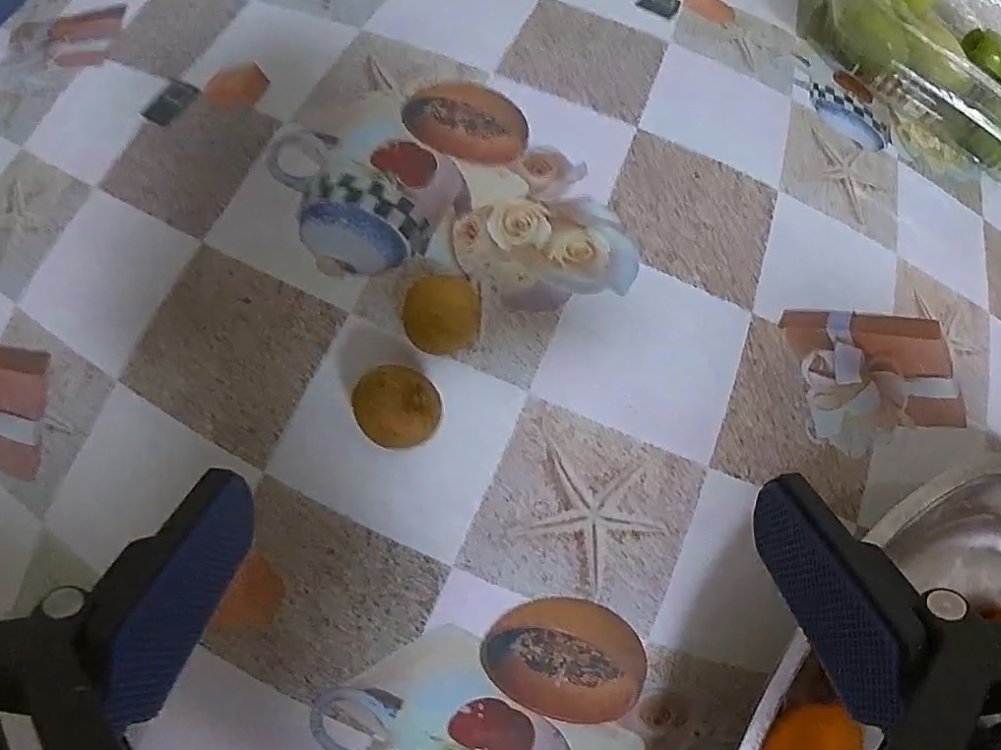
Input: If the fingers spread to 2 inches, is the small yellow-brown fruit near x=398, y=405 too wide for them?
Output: No
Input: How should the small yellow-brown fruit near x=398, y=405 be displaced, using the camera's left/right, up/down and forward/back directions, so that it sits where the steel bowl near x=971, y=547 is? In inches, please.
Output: Right 9 inches; down 3 inches; forward 0 inches
